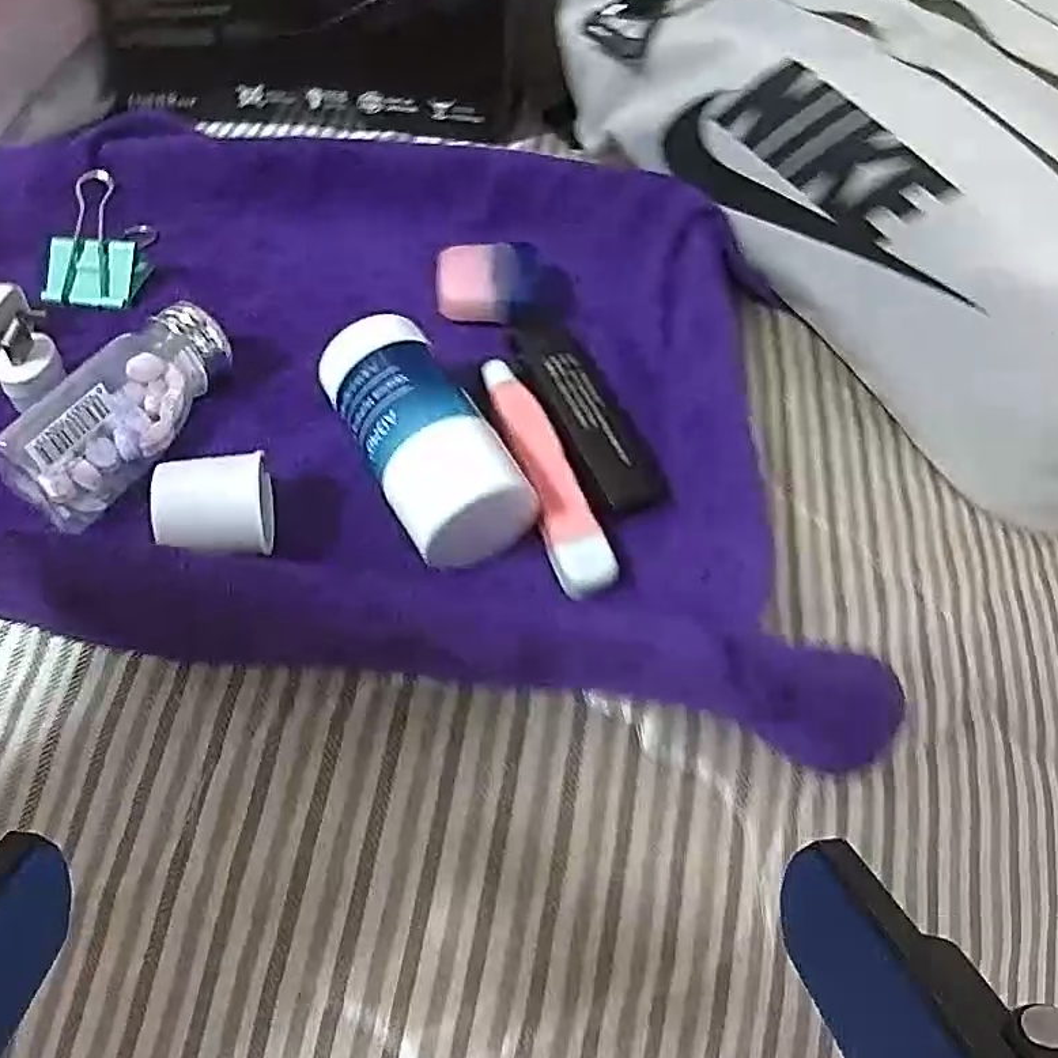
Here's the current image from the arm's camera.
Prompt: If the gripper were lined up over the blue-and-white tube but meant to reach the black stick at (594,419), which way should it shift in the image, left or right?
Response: right

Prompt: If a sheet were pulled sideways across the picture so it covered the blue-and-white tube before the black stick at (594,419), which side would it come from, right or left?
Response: left

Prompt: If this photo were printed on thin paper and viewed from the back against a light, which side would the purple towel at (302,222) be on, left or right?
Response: right

